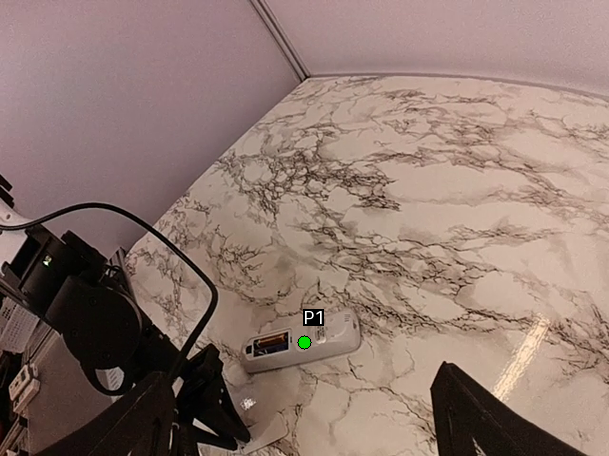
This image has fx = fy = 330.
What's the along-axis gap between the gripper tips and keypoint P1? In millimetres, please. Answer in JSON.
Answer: {"value_mm": 174}
